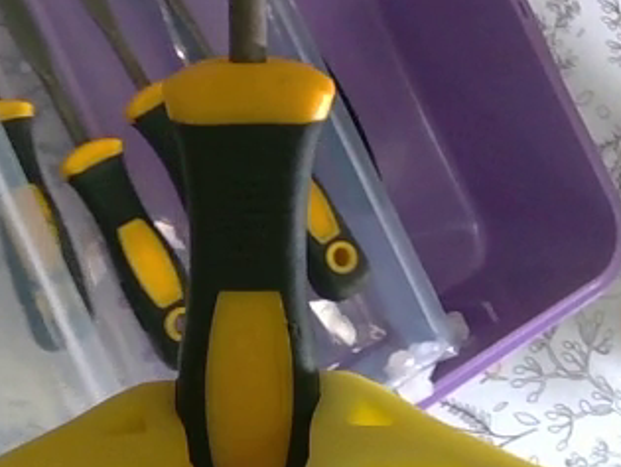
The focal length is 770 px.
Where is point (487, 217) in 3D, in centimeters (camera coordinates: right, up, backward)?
(7.0, 0.7, -31.3)

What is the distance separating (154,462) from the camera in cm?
7.4

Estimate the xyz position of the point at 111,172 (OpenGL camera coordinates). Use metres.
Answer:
(-0.049, 0.015, -0.187)

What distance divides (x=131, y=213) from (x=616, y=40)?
274mm

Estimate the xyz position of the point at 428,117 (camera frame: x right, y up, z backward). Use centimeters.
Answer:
(4.8, 4.8, -31.5)

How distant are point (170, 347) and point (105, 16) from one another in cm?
8.7

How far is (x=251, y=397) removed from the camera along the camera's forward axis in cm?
8.1

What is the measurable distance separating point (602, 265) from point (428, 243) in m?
0.071

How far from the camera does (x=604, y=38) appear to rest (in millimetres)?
364

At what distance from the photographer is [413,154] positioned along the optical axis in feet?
1.025

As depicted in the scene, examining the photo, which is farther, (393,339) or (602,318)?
(602,318)

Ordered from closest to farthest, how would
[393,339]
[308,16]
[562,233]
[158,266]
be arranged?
[158,266] → [393,339] → [562,233] → [308,16]

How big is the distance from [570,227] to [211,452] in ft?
0.719

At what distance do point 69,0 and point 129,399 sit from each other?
0.458 feet

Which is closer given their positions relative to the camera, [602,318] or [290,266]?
[290,266]

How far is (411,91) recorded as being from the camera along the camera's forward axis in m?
0.315

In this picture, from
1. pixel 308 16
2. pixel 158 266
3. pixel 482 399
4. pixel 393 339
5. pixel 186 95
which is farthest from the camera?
pixel 482 399

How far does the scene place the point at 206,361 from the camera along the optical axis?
81 millimetres

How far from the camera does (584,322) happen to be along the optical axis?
13.56 inches

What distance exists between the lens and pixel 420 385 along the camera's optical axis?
0.669 ft

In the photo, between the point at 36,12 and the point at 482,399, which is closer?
the point at 36,12

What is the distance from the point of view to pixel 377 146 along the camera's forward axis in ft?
1.008

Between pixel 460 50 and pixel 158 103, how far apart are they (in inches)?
5.30
